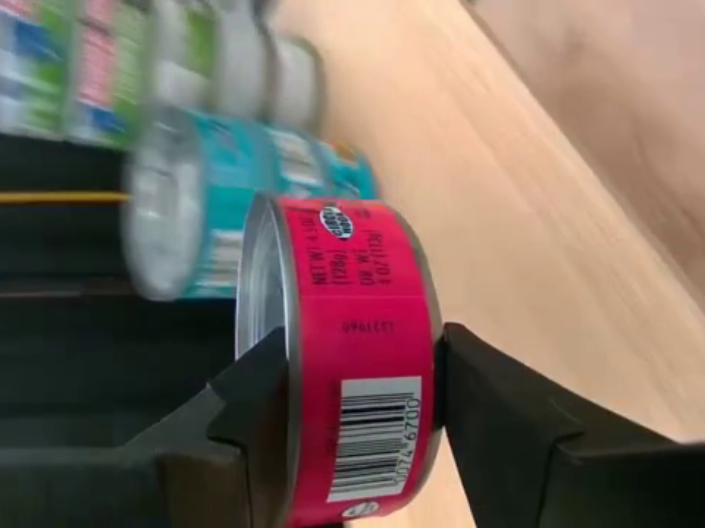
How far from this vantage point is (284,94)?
10.14 inches

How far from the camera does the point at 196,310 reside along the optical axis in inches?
52.23

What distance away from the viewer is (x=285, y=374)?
0.261 ft

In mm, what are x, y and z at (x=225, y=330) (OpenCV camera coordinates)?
(-351, 184, 1290)

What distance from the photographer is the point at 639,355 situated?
0.146 metres

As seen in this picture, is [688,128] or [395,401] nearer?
[395,401]

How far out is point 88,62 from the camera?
0.652ft

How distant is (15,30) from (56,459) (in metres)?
0.216

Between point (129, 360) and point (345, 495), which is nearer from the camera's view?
point (345, 495)

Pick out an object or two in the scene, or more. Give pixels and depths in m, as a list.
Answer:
- barcode (367, 426): 0.090 m

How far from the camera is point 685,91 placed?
0.878ft

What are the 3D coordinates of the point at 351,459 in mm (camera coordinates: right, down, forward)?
(0, 38, 91)

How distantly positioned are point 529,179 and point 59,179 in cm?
144.6

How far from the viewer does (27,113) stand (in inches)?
7.97

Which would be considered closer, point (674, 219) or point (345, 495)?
point (345, 495)

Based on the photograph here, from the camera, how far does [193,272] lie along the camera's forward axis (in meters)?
0.190

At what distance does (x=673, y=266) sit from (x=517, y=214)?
52 mm

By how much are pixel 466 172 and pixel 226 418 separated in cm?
16.0
